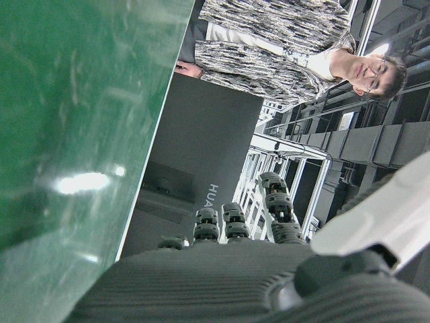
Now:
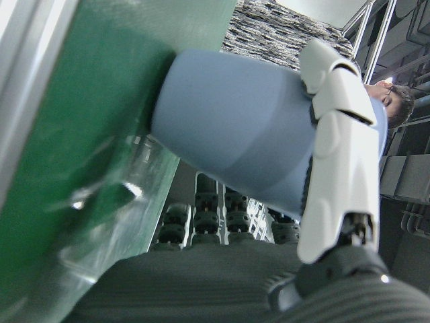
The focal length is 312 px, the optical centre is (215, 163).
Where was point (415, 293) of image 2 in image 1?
on the gripper
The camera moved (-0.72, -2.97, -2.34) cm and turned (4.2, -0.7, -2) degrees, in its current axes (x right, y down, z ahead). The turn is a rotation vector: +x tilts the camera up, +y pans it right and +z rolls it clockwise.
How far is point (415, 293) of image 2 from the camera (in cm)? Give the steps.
Same point in image 1: it moves with the camera, so can't triangulate
Depth: about 6.7 cm
